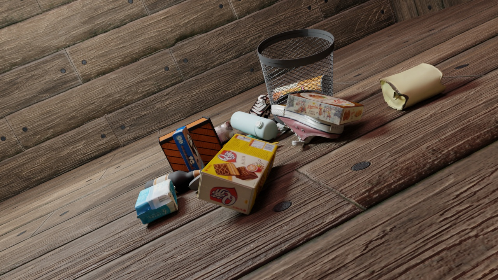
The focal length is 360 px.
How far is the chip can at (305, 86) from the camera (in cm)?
128.0
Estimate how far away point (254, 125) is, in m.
1.137
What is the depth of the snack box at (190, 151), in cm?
105.3
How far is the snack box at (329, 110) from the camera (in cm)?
88.3
